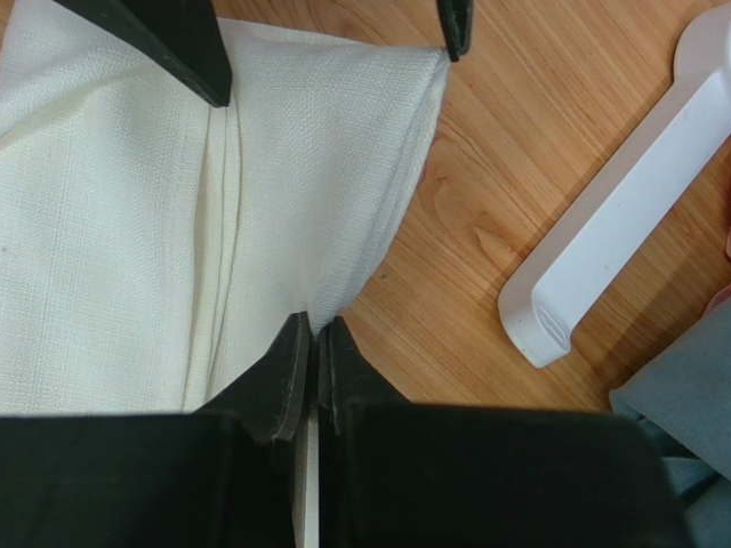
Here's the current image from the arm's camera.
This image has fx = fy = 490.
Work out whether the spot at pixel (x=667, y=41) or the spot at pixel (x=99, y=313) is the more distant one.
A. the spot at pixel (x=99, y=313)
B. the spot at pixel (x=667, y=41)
B. the spot at pixel (x=667, y=41)
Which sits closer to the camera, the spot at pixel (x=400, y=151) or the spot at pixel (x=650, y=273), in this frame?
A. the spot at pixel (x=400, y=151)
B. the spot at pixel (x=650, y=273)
A. the spot at pixel (x=400, y=151)
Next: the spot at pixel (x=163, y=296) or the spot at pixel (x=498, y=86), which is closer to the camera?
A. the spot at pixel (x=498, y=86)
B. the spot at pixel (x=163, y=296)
B. the spot at pixel (x=163, y=296)
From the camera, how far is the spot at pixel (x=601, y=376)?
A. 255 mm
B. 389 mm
A. 255 mm
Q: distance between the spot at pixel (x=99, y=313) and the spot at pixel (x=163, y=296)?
22 mm
